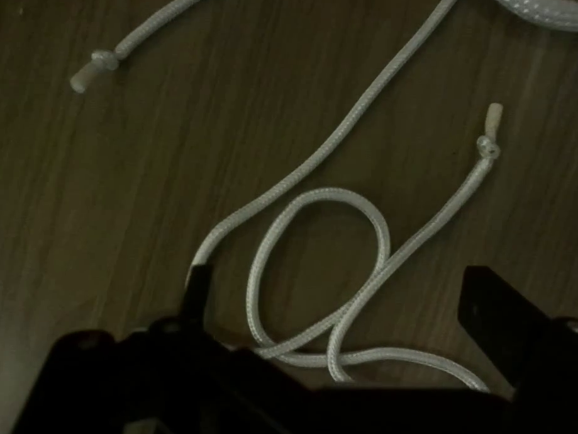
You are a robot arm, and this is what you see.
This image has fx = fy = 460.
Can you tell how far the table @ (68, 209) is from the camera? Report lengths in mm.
223 millimetres.
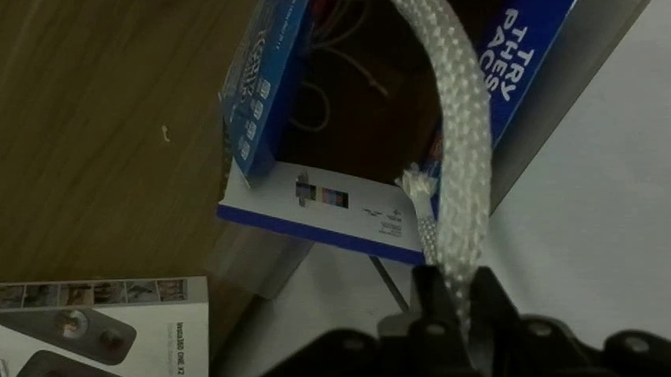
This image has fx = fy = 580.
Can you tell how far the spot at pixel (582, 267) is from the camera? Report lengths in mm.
340 millimetres.
